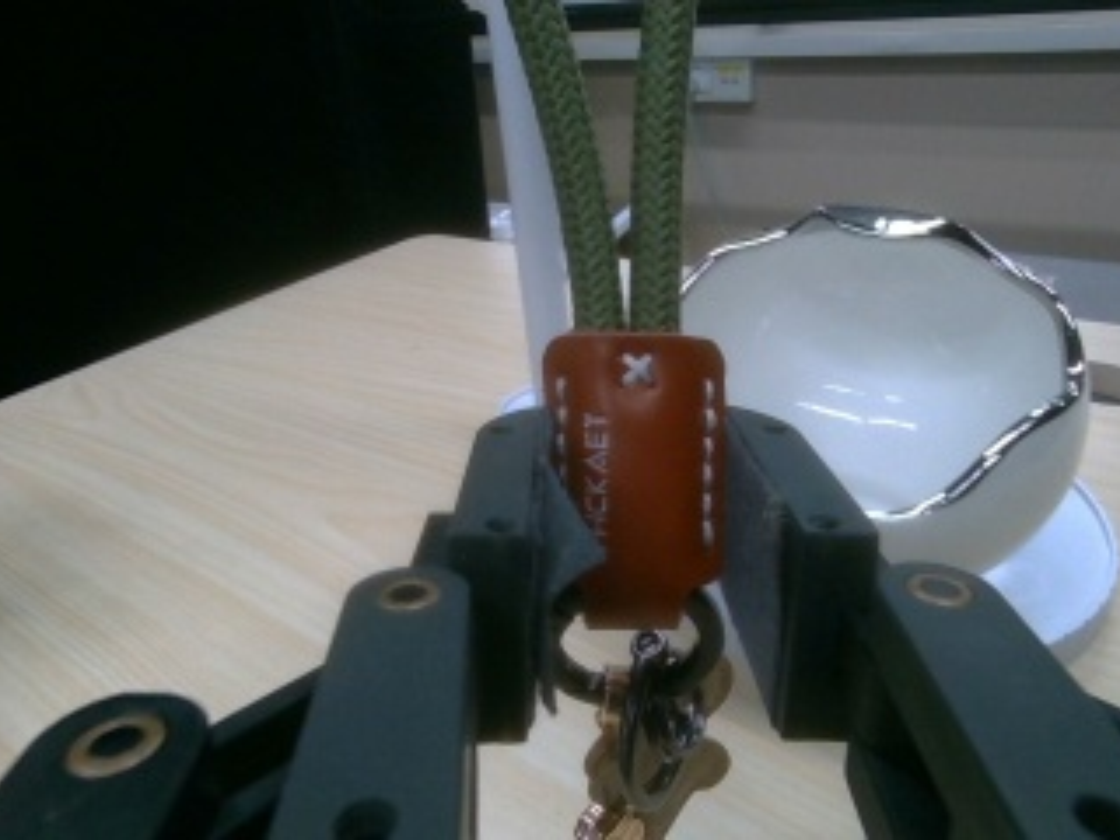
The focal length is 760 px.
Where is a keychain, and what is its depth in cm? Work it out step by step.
Position in the image: (635, 477)
Edge pixels: (555, 420), (723, 409)
Apparent span = sqrt((723 - 555)^2 + (420 - 409)^2) = 168 px
Physical span: about 1.8 cm
Distance from the camera = focal length * physical span / apparent span = 760 * 1.8 / 168 = 8.1 cm
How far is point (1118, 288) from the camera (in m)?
1.470
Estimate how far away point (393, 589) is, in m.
0.068
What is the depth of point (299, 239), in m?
1.183
